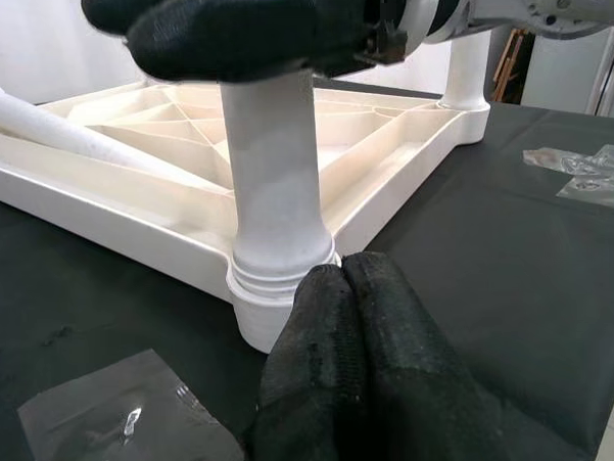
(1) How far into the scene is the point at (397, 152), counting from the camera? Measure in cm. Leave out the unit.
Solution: 42.5
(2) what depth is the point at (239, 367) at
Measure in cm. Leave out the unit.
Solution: 20.3
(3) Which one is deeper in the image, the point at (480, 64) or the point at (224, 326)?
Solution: point at (480, 64)
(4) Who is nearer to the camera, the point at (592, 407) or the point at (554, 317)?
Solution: point at (592, 407)
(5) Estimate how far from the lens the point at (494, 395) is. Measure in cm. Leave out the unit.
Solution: 18.5
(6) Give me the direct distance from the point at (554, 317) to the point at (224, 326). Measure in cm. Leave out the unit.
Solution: 18.3
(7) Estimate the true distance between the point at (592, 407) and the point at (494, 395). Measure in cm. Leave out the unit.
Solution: 4.0
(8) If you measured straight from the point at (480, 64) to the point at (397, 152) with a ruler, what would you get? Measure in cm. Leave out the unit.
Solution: 13.1
